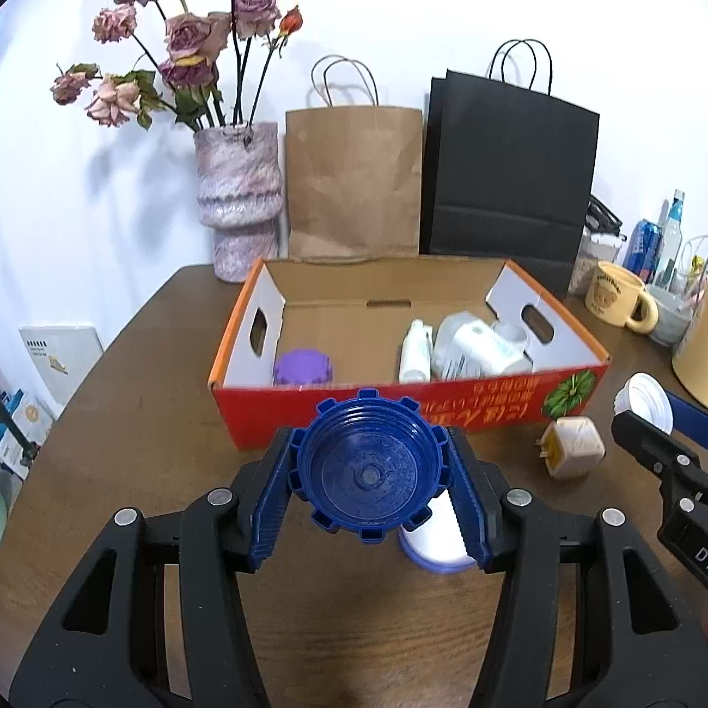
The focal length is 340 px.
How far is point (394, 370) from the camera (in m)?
0.333
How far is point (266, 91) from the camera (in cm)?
40.1
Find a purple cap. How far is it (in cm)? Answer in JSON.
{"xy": [303, 367], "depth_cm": 30.0}
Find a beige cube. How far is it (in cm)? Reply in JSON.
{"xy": [572, 446], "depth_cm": 21.6}
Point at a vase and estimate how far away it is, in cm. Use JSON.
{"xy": [238, 201], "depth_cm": 39.8}
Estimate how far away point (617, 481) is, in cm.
21.7
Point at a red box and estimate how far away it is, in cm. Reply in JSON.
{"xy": [444, 408], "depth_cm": 23.8}
